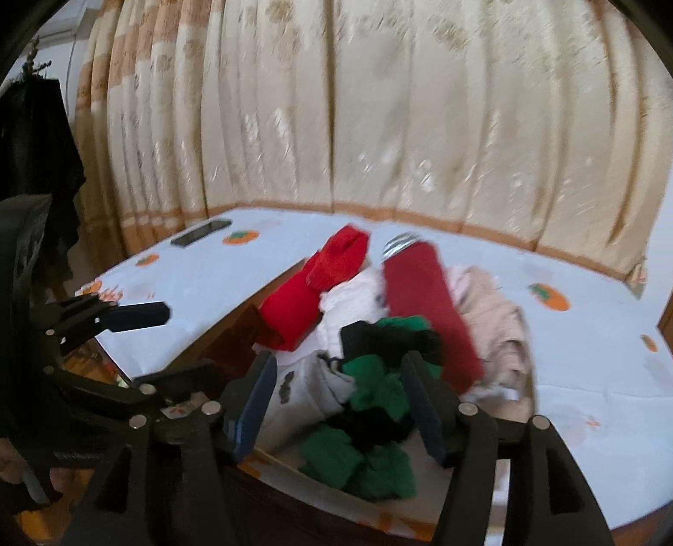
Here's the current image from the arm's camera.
[request] Who is nearer to the camera, point column 115, row 292 or point column 179, row 395?
Options: point column 115, row 292 | point column 179, row 395
[reply] point column 179, row 395
[request] From where the camera stands, is point column 203, row 331 or point column 250, row 256 closer?
Options: point column 203, row 331 | point column 250, row 256
[reply] point column 203, row 331
[request] Point column 559, row 222 — depth?
Options: 8.2 in | 16.7 in
[reply] 16.7 in
[request] What's the depth to point column 318, row 275?
Options: 20.8 in | 10.2 in | 29.7 in | 14.6 in
[reply] 10.2 in
[request] How far is point column 348, row 103 from me, looking through this camera?
Options: 36.1 in | 19.8 in
[reply] 19.8 in
[request] What distance separates point column 559, row 222 from point column 250, row 256?
Options: 25.8 in | 87.4 in | 14.0 in | 47.4 in
[reply] 25.8 in
[request] Report the point-to-point distance between point column 179, row 395 and point column 318, row 275.
Options: 13.8 in | 7.0 in | 27.1 in
[reply] 7.0 in
[request] Length of the straight line joining point column 203, row 331 and point column 348, row 103?
Options: 21.0 in | 9.8 in | 44.9 in | 95.8 in
[reply] 21.0 in
